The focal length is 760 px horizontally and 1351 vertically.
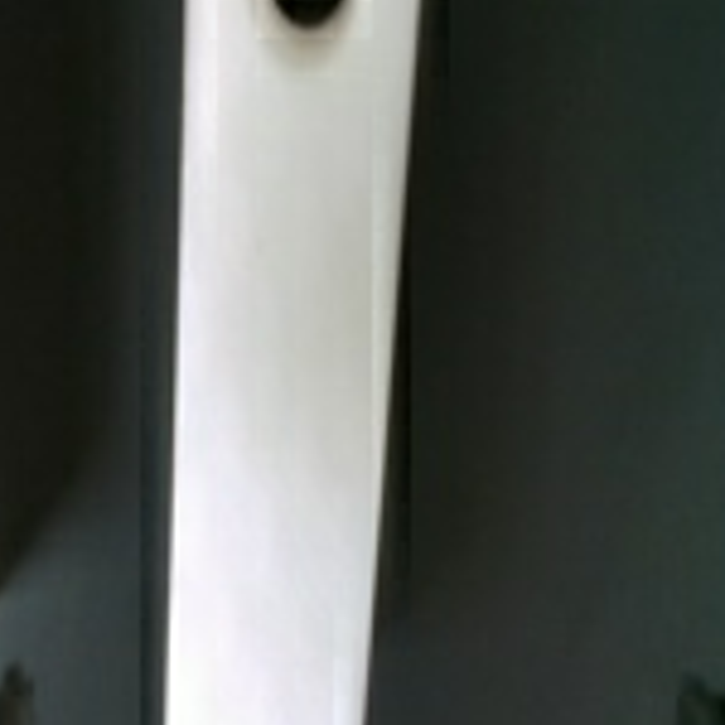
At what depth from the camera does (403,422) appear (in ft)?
0.468

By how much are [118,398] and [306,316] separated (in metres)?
0.050

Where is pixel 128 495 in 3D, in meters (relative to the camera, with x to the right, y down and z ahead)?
(-0.044, 0.014, 0.142)

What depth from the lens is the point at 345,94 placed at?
10.2cm

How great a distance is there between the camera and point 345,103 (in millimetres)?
102

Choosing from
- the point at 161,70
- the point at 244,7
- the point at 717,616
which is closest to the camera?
the point at 244,7

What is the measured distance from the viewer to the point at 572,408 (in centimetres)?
14.4

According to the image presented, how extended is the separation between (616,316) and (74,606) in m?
0.106

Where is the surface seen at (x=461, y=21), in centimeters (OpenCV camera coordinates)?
(1.7, -3.2, 13.0)

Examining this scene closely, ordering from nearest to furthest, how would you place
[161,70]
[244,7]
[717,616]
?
[244,7]
[161,70]
[717,616]

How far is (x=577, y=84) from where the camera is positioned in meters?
0.133

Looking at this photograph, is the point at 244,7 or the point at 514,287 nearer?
the point at 244,7

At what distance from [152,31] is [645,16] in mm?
83

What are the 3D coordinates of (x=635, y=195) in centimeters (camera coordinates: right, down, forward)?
(4.7, -1.6, 13.7)

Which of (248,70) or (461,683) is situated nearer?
(248,70)

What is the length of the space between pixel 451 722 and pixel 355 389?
0.062 m

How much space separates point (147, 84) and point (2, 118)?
0.026m

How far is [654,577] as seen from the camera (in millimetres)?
151

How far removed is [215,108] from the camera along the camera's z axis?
10.2 centimetres

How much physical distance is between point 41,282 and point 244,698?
0.188 ft

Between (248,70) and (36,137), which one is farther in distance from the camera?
(36,137)

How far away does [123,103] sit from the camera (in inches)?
5.10

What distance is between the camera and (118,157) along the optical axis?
131mm
